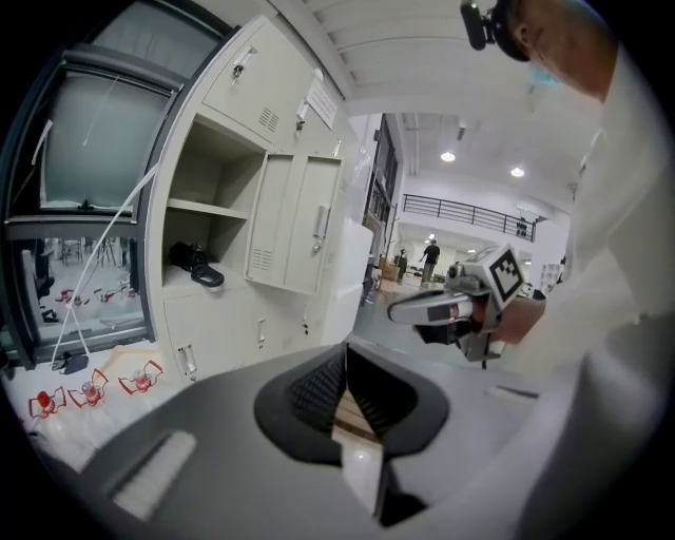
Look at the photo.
For this image, is the camera closer to the spot at (332, 317) or not, when compared with the spot at (400, 151)? yes
distance from the spot at (332, 317) to the spot at (353, 237) in feet? Straight line: 1.9ft.
Please report the distance between the lens and the spot at (429, 232). In feet, please. It's 18.6ft away.
For this image, determine the depth of the spot at (449, 190). In feet, please. The spot at (449, 190) sits about 16.7ft away.
For this image, determine the depth of the spot at (353, 237). In feet, please. About 3.7ft.
